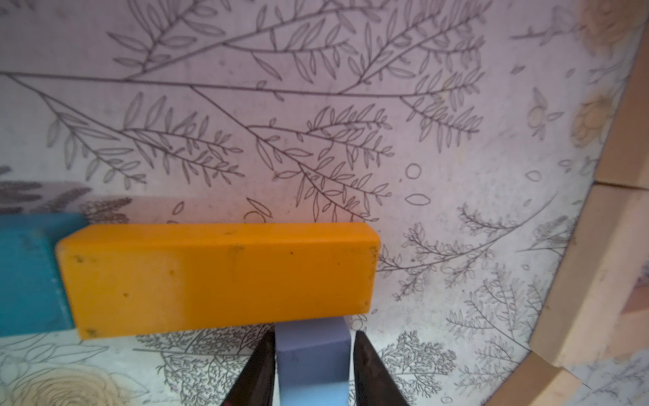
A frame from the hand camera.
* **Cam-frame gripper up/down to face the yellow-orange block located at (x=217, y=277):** up
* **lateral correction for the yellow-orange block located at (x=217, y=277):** left
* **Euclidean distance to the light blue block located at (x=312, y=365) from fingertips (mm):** 14
